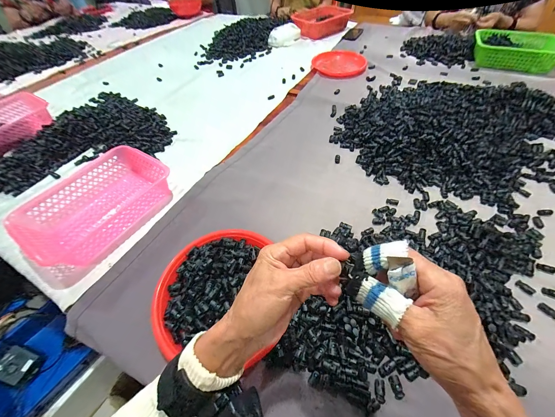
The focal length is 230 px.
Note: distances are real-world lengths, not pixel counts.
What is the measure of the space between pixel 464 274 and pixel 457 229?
4.37 inches

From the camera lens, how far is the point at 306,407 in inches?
13.83

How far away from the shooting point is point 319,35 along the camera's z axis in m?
1.292

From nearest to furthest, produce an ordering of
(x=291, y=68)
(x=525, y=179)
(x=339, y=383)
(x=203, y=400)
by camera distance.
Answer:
(x=203, y=400)
(x=339, y=383)
(x=525, y=179)
(x=291, y=68)

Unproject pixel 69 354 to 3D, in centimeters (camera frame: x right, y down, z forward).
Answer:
(-59.8, 42.0, 67.4)

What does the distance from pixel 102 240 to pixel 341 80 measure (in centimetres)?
96.4

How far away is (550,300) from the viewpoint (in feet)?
1.380

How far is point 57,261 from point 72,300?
88mm

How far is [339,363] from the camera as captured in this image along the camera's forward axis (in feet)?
1.209

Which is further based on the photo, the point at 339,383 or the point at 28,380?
the point at 28,380

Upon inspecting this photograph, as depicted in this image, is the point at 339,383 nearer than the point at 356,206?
Yes

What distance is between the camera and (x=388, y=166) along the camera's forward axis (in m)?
0.628

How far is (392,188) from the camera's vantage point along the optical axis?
1.971 ft

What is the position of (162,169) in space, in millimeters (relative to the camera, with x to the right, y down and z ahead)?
(-293, -98, 597)

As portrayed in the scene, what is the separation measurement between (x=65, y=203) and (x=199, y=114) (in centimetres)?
50.4

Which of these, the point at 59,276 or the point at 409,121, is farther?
the point at 409,121

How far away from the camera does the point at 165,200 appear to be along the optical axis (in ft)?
2.048

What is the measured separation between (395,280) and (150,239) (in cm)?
53.4

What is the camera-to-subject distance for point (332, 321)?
398 mm

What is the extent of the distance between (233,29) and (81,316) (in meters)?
1.389

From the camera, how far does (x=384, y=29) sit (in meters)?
1.245

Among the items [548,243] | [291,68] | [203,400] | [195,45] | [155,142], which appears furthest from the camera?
[195,45]

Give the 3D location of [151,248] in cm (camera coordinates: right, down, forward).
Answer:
(-28.8, 9.2, 53.5)
